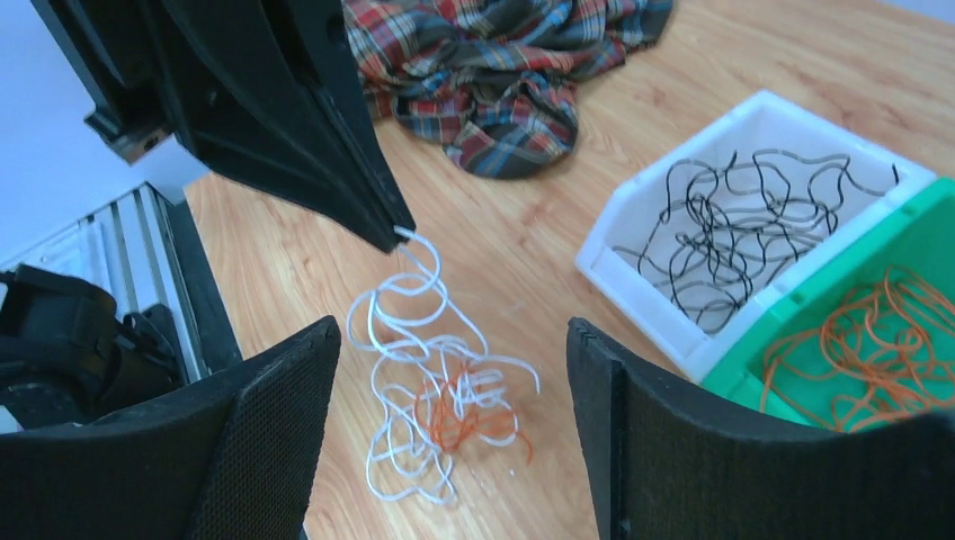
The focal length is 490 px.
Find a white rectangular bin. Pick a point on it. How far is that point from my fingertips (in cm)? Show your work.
Where the fingertips would meet: pixel (453, 330), depth ≈ 14.9 cm
White rectangular bin: pixel (767, 132), depth ≈ 34.9 cm
Forward = object depth - fingertip depth = 34.9 - 14.9 = 20.0 cm
Right of the fingertips ≈ 22.0 cm
Down from the fingertips ≈ -11.8 cm
Distance = √(forward² + right² + down²) = √(20.0² + 22.0² + (-11.8)²) = 32.0 cm
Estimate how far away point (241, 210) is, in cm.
52.8
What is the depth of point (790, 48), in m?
0.476
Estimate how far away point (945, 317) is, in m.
0.307
